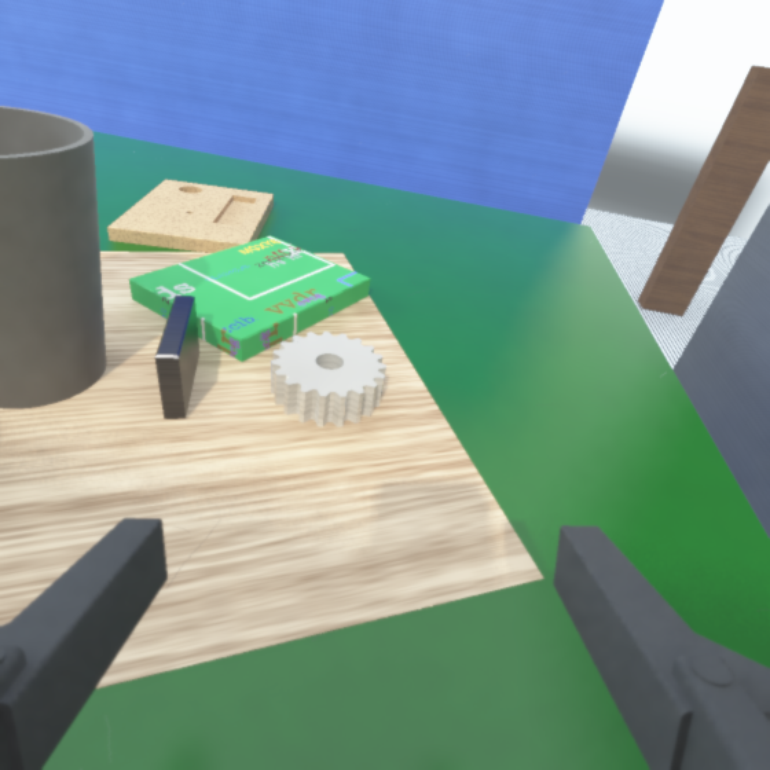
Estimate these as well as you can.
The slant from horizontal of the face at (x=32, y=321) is 83 degrees.
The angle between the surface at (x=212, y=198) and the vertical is 90 degrees.
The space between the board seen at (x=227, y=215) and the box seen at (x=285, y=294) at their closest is 0.5 cm.
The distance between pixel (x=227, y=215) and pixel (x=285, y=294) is 16.3 cm.
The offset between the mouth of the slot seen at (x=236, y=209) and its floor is 0.5 cm.
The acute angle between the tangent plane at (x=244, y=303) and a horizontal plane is 0 degrees.
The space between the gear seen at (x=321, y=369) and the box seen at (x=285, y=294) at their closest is 1.9 cm.
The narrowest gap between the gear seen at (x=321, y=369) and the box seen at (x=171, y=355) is 3.7 cm.
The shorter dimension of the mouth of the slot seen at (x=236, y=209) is 2.1 cm.
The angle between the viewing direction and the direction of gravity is 54 degrees.
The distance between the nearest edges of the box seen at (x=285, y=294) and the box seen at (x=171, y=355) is 0.9 cm.
